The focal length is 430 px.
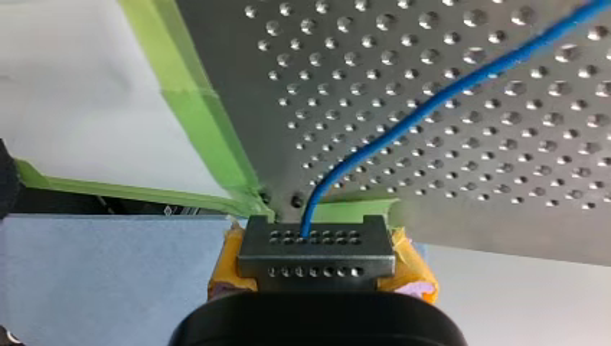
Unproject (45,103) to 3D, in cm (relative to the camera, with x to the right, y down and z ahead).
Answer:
(-22.2, -7.0, 36.9)

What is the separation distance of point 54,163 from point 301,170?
11.25 inches

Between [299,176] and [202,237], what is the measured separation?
15.5 centimetres

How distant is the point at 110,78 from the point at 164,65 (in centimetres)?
5.6

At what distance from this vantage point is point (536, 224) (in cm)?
30.2

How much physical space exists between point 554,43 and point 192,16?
187 mm

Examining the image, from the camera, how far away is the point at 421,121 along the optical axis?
0.26m

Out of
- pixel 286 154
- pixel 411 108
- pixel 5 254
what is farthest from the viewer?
pixel 5 254

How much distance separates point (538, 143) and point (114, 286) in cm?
47.6

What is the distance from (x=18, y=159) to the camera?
1.552 feet

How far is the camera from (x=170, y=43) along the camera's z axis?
10.59 inches

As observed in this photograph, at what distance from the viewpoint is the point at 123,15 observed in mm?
263

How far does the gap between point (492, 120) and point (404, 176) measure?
0.08 meters

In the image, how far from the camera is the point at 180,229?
44.1 centimetres

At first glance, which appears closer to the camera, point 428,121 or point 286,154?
point 428,121

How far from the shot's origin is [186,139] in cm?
34.4

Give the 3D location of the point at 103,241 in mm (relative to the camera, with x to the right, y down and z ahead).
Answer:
(-223, 61, 476)

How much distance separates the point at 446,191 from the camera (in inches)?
11.92

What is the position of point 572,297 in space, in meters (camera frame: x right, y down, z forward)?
(0.240, 0.102, 0.394)

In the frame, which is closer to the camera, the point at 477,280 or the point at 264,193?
the point at 264,193

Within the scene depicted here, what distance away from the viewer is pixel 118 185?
0.45 metres

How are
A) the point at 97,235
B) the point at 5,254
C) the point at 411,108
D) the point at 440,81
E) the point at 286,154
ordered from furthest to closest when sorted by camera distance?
the point at 5,254
the point at 97,235
the point at 286,154
the point at 411,108
the point at 440,81
